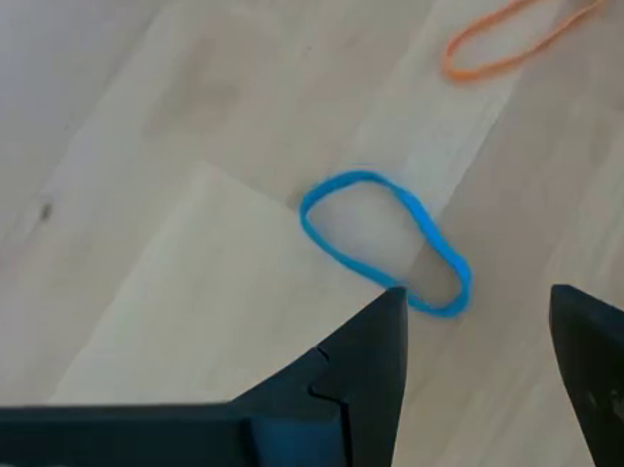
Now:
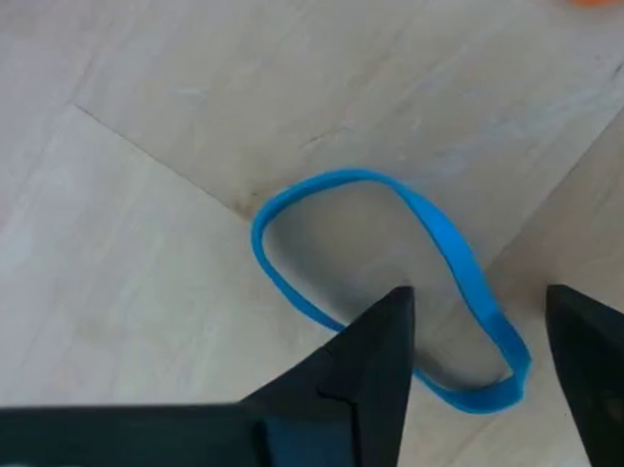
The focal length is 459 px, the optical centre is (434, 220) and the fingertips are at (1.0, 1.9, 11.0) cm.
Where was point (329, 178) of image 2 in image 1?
[341, 179]
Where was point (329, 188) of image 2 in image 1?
[344, 187]
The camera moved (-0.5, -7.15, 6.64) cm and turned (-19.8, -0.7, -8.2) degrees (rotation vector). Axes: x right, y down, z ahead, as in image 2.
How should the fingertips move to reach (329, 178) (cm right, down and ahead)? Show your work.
Match in image 1: (341, 179)
Lens distortion: small
With the camera's turn undone = (341, 179) rotated by (19.8, 0.7, 8.2) degrees = (357, -7)
Parallax in y = -7 - 178 = -185 px
Pixels from centre = -7 - 220 = -227 px
Depth = (focal length * move down - pixels from centre * move ahead) / parallax = (459 * (-7.15) - (-227) * 6.64) / (-185) = (-3281.85 - (-1507.28)) / (-185) = -1774.57 / (-185) = 9.6 cm
Right of the camera = (x - centre x) * depth / focal length = (329 - 434) * 9.6 / 459 = -2.2 cm
Down from the camera = (y - centre y) * depth / focal length = (178 - 220) * 9.6 / 459 = -0.9 cm
From the fingertips = (right, down, depth) - fingertips = (-2.2, -0.9, 9.6) - (1.0, 1.9, 11.0) = (-3.2, -2.8, -1.4) cm
Between the fingers? no
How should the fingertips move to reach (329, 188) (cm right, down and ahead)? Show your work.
Match in image 1: (344, 187)
Lens distortion: small
With the camera's turn undone = (344, 187) rotated by (19.8, 0.7, 8.2) degrees = (360, 3)
Parallax in y = 3 - 188 = -185 px
Pixels from centre = 3 - 220 = -217 px
Depth = (focal length * move down - pixels from centre * move ahead) / parallax = (459 * (-7.15) - (-217) * 6.64) / (-185) = (-3281.85 - (-1440.88)) / (-185) = -1840.97 / (-185) = 10.0 cm
Right of the camera = (x - centre x) * depth / focal length = (329 - 434) * 10.0 / 459 = -2.3 cm
Down from the camera = (y - centre y) * depth / focal length = (188 - 220) * 10.0 / 459 = -0.7 cm
From the fingertips = (right, down, depth) - fingertips = (-2.3, -0.7, 10.0) - (1.0, 1.9, 11.0) = (-3.3, -2.6, -1.0) cm
Between the fingers? no
